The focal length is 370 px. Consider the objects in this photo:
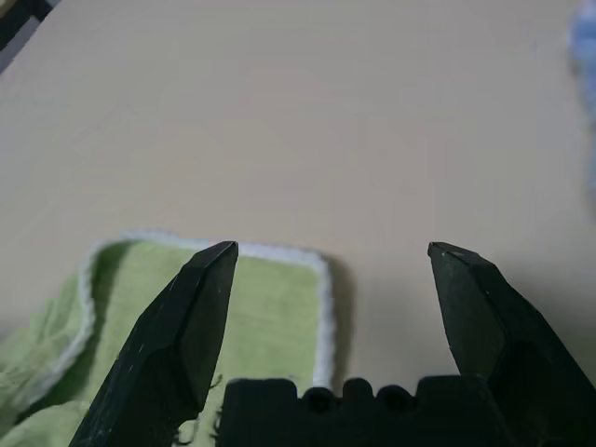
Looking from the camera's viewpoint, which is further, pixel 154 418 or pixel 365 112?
pixel 365 112

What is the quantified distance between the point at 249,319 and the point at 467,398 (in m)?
0.17

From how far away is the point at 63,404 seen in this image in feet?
0.75

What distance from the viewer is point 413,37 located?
30.2 centimetres

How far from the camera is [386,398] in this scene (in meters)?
0.07

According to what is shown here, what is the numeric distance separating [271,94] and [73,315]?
24.5cm

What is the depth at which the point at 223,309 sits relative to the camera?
10.9cm

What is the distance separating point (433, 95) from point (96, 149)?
0.35 meters

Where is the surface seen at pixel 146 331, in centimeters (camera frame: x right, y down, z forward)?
(-3.2, 2.3, 8.0)

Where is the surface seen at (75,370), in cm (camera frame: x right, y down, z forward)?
(-14.4, 9.5, 24.0)

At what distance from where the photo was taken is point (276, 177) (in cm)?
27.7

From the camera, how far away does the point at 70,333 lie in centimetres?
26.3

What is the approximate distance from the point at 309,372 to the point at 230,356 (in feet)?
0.16

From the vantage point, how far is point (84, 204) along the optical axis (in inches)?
14.04

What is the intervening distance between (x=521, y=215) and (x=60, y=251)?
35.8cm

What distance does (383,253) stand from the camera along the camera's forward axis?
213 millimetres

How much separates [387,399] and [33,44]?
1003 mm

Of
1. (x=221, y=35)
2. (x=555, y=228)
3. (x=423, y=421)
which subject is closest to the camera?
(x=423, y=421)

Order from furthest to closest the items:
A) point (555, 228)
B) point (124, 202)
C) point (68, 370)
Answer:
point (124, 202) → point (68, 370) → point (555, 228)

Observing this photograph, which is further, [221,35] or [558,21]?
[221,35]

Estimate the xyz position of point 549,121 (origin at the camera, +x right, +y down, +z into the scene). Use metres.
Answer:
(0.151, -0.062, 0.216)

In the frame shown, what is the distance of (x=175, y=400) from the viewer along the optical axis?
8.2cm

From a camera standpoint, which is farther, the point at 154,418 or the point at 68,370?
the point at 68,370
